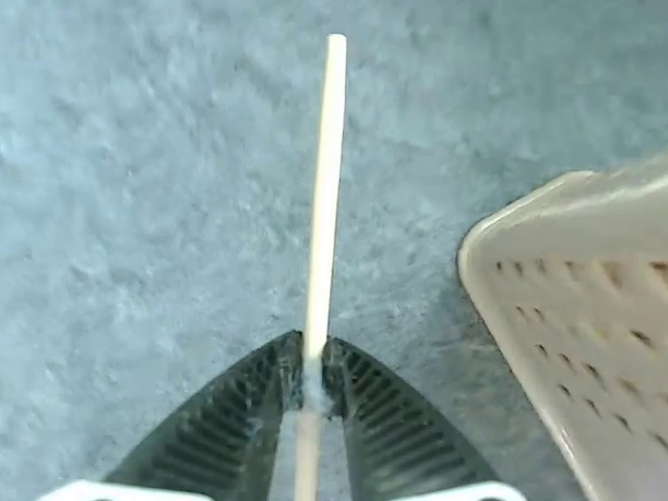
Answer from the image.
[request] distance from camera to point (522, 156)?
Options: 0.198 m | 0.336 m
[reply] 0.198 m
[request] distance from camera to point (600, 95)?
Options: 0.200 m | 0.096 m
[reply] 0.200 m
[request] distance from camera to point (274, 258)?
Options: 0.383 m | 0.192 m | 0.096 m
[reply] 0.192 m
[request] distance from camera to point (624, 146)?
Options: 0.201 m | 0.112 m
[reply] 0.201 m
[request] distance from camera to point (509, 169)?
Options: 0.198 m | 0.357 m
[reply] 0.198 m
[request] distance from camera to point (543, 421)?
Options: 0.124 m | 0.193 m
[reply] 0.193 m
